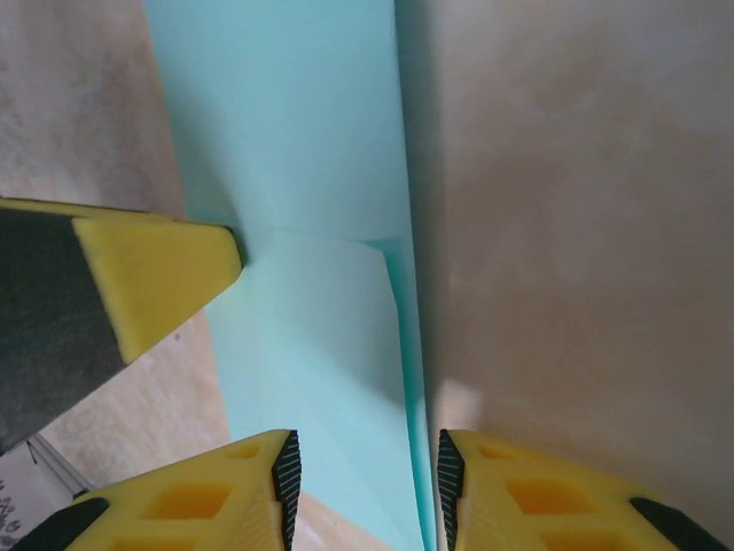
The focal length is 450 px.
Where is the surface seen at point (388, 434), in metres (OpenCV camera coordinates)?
(0.005, 0.040, 0.116)

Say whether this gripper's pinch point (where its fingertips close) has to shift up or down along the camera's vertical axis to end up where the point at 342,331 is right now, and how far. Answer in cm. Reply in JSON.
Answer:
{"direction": "up", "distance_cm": 2.2}

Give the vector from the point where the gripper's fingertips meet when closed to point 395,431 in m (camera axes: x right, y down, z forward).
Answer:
(0.006, 0.003, 0.021)

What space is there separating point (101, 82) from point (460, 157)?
5.73 inches

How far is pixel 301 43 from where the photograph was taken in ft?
0.318

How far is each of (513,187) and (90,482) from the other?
1.483 ft

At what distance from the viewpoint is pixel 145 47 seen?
0.446 feet

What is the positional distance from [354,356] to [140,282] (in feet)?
0.178

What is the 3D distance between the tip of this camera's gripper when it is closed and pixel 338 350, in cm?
3.2

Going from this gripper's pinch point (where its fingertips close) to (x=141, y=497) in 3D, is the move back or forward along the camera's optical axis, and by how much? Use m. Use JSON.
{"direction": "back", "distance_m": 0.029}

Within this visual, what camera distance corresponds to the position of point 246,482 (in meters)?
0.068

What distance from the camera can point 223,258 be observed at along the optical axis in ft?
0.408

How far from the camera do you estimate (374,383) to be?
11.4cm

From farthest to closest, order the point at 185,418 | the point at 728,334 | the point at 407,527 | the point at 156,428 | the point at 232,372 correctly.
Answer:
the point at 156,428
the point at 185,418
the point at 232,372
the point at 407,527
the point at 728,334

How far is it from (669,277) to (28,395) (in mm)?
126

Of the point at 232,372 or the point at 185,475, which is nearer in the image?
the point at 185,475

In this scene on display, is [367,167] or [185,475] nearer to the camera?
[185,475]

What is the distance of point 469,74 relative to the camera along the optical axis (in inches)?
2.98

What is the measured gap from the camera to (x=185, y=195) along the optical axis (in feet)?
0.477

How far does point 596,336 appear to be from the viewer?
7.5 centimetres

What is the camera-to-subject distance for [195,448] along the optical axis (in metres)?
0.205

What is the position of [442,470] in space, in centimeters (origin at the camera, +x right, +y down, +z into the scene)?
(1.6, 3.9, 9.4)

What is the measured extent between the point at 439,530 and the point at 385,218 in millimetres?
81

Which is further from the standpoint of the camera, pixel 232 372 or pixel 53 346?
pixel 232 372

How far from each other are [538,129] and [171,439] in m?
0.220

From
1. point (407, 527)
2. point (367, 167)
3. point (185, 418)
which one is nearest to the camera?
point (367, 167)

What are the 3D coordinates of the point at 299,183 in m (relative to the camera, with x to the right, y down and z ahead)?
(-0.016, -0.024, 0.110)
